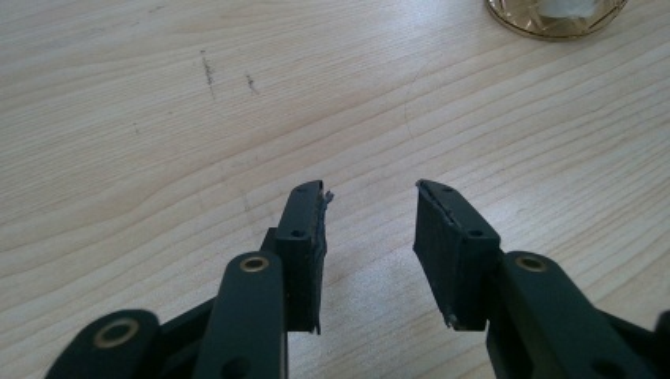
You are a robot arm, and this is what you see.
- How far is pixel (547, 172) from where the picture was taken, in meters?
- Close to 0.146 m.
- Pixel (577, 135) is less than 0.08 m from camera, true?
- no
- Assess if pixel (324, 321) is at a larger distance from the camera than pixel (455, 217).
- yes
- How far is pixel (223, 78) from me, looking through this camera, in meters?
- The camera is 0.185 m from pixel (223, 78).
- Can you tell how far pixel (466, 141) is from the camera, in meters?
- Approximately 0.156 m.
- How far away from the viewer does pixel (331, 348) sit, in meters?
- About 0.120 m.
